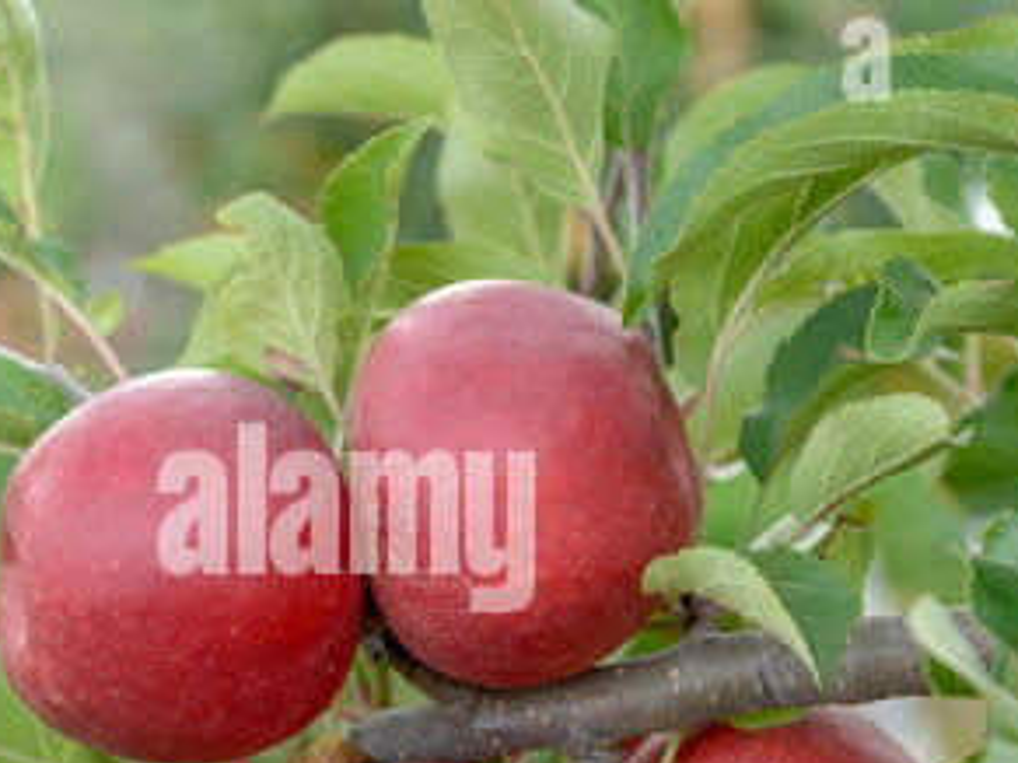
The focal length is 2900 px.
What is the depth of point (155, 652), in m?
0.56
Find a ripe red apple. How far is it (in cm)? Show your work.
Position in the image: (575, 477)
Edges: (505, 281), (533, 684)
Span in pixels = √((533 − 505)² + (684 − 281)²) = 404 px
Real span ≈ 7.9 cm
Depth = focal length × real span / span in pixels = 2900 × 7.9 / 404 = 56.7 cm
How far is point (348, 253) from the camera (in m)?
0.60
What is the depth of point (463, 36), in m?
0.61
